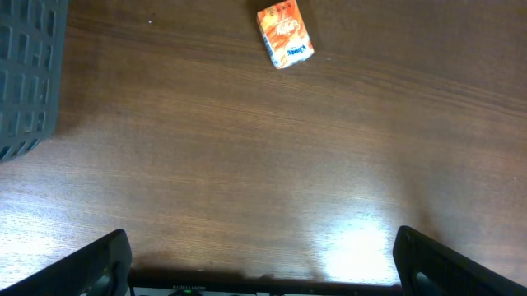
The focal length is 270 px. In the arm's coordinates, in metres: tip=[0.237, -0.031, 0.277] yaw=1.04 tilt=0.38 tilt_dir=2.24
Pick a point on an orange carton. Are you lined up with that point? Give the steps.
Orange carton: at (281, 23)
Going straight down, the gripper lands at: (233, 151)
Error right in the picture ~ 0.059 m
Error up in the picture ~ 0.168 m
Picture right, in the arm's axes = (cos(yaw), sin(yaw)) = (cos(1.04), sin(1.04)) = (0.506, 0.862)
Picture up, in the arm's axes = (-sin(yaw), cos(yaw)) = (-0.862, 0.506)
Move = error right * picture right + error up * picture up = 0.059 * (0.506, 0.862) + 0.168 * (-0.862, 0.506) = (-0.115, 0.136) m
Target = tip + move = (0.237, -0.031) + (-0.115, 0.136) = (0.122, 0.105) m
Distance to move = sqrt((-0.115)**2 + 0.136**2) = 0.178 m
Lined up (within 0.02 m)? 0.178 >= 0.02, so no
